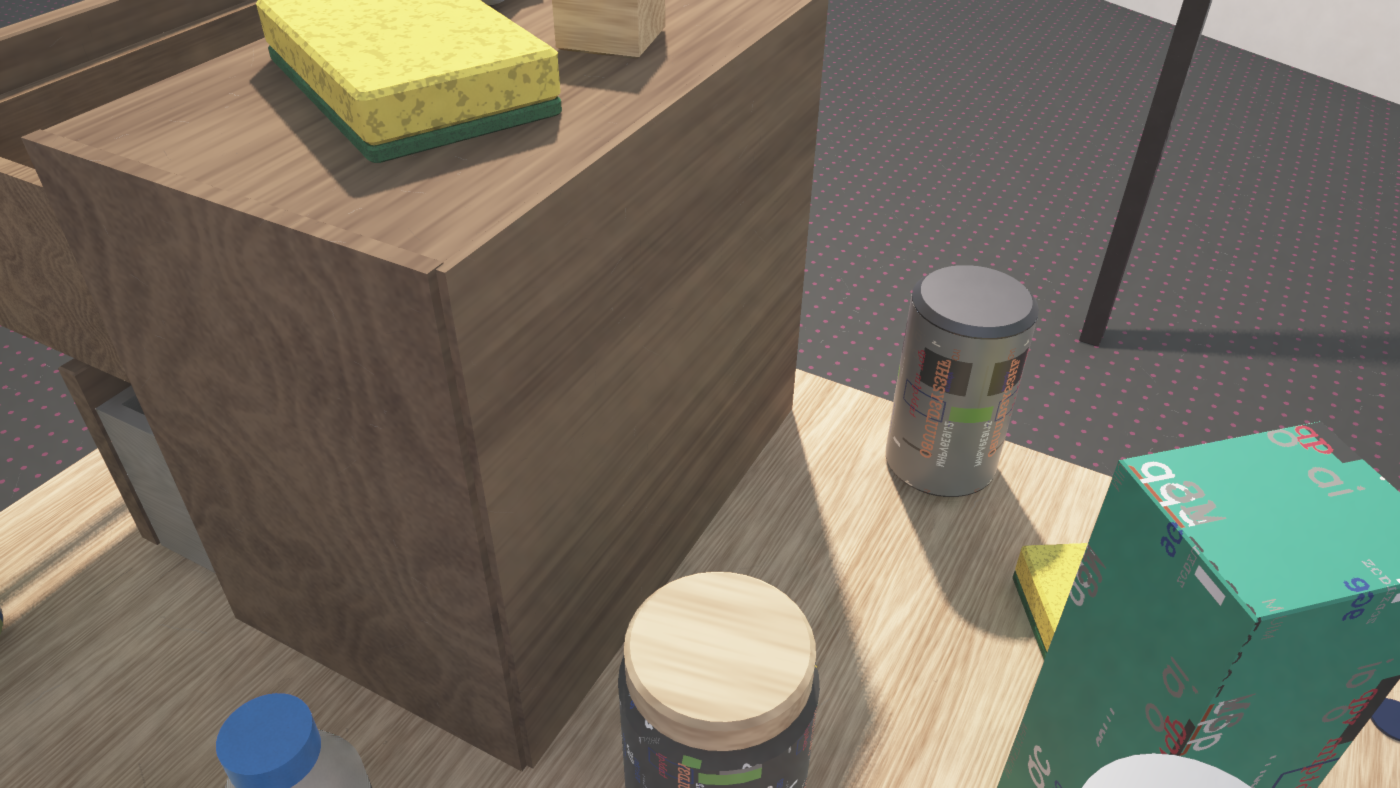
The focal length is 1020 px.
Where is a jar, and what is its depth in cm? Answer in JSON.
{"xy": [718, 687], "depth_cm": 32.1}
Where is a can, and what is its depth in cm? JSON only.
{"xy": [958, 378], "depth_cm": 53.3}
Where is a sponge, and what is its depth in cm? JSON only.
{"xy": [412, 69], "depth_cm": 34.1}
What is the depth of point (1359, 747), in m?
0.470
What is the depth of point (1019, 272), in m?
2.193
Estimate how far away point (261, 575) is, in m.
0.473
